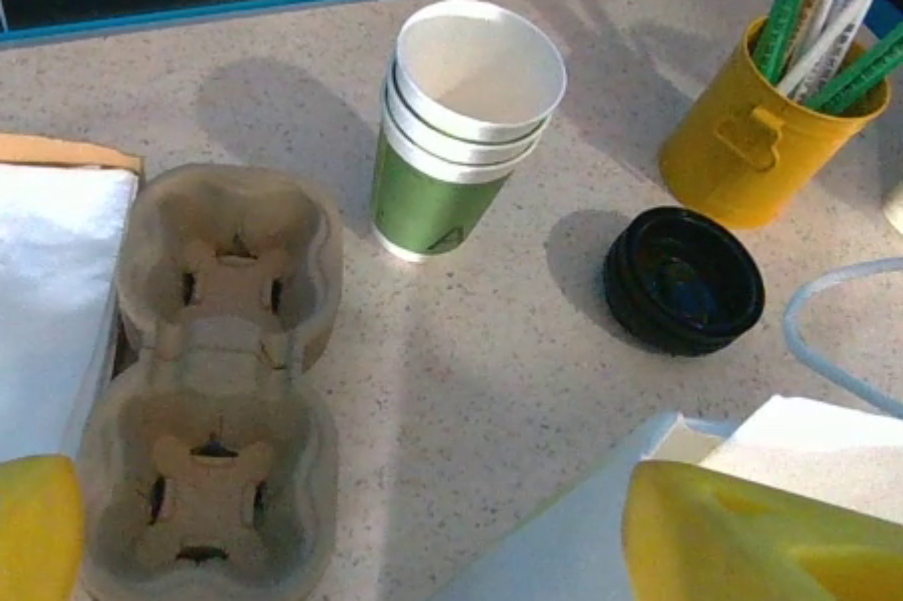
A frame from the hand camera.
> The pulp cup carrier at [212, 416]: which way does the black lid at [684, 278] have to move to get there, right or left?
left
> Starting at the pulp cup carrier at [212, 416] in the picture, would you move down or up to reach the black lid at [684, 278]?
up
